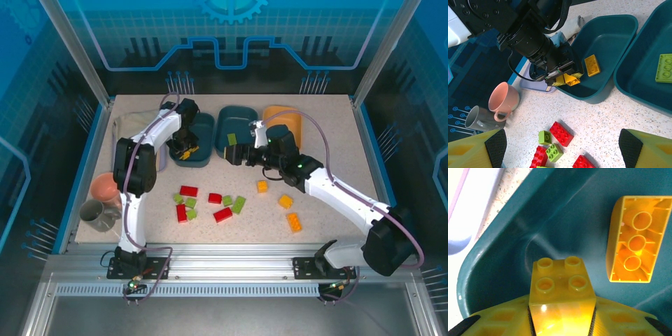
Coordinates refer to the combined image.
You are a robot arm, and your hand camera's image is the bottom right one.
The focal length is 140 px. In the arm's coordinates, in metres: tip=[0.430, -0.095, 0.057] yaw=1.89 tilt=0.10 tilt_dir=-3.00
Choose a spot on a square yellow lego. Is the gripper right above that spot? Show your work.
Square yellow lego: pixel (561, 283)
Where the gripper would land: (561, 301)
Error right in the image ≈ 0.000 m
Error up in the image ≈ 0.021 m
Image right, in the arm's axes = (cos(yaw), sin(yaw)) = (cos(1.89), sin(1.89)) = (-0.314, 0.949)
Image up, in the arm's axes = (-sin(yaw), cos(yaw)) = (-0.949, -0.314)
Move = error right · image right + error up · image up = 0.000 · (-0.314, 0.949) + 0.021 · (-0.949, -0.314) = (-0.020, -0.007) m
New position = tip + move = (0.430, -0.095) + (-0.020, -0.007) = (0.410, -0.102) m
Length of the move = √((-0.020)² + (-0.007)²) = 0.021 m
Lined up (within 0.02 m)? 0.021 ≥ 0.02, so no
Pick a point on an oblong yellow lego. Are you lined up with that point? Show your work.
Oblong yellow lego: pixel (635, 240)
Where the gripper would land: (561, 301)
Error right in the image ≈ 0.054 m
Error up in the image ≈ 0.037 m
Image right, in the arm's axes = (cos(yaw), sin(yaw)) = (cos(1.89), sin(1.89)) = (-0.314, 0.949)
Image up, in the arm's axes = (-sin(yaw), cos(yaw)) = (-0.949, -0.314)
Move = error right · image right + error up · image up = 0.054 · (-0.314, 0.949) + 0.037 · (-0.949, -0.314) = (-0.052, 0.040) m
New position = tip + move = (0.430, -0.095) + (-0.052, 0.040) = (0.378, -0.055) m
Length of the move = √((-0.052)² + 0.040²) = 0.066 m
Lined up (within 0.02 m)? 0.066 ≥ 0.02, so no
